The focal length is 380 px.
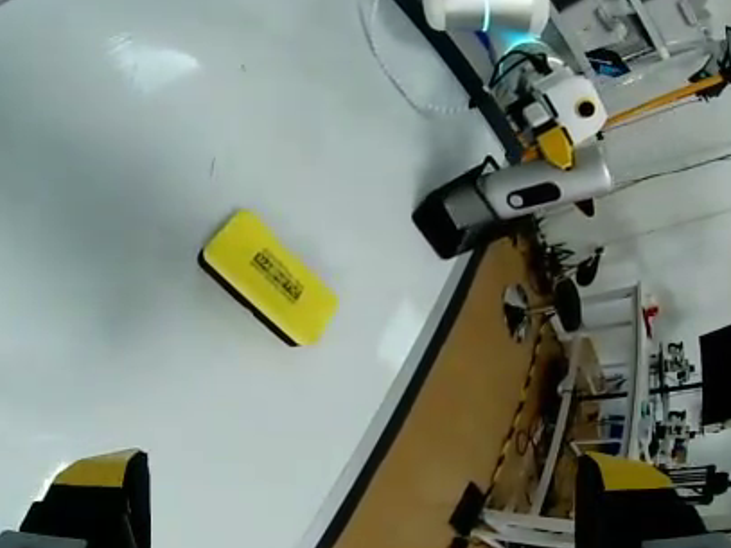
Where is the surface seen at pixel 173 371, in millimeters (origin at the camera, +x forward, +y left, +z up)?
(230, 132, -65)

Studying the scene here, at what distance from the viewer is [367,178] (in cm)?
40.5

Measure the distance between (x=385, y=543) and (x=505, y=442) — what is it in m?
0.970

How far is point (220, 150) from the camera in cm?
29.5

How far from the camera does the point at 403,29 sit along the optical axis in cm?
56.5

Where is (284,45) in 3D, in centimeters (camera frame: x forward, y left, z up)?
(37.3, 9.2, 26.4)

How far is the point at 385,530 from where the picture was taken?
1.212 meters

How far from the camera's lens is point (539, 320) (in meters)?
2.436

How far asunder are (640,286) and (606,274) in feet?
2.612

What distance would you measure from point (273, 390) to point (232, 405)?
0.119 feet

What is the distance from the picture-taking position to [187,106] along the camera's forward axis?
0.281 m

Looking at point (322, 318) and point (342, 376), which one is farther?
point (342, 376)

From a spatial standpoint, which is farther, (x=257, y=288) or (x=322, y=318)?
(x=322, y=318)

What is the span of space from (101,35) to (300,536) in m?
0.473

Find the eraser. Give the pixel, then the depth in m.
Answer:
(268,279), 0.270 m

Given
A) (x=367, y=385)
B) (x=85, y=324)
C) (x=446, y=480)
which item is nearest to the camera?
(x=85, y=324)

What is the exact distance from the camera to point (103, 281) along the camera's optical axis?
0.694ft

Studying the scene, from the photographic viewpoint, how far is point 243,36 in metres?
0.338
